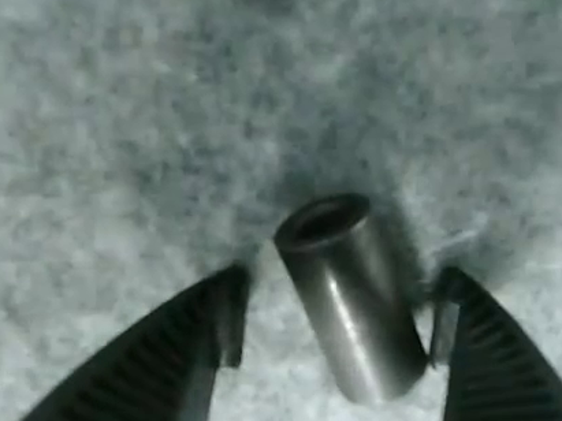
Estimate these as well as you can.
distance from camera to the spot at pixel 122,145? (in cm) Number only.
9.7
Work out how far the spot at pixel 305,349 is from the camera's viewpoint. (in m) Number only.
0.115
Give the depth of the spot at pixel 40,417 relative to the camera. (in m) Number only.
0.085
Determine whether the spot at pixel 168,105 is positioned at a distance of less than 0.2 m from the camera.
yes
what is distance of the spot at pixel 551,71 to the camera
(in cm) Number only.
9.3
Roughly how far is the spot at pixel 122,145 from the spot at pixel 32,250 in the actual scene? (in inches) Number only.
1.0
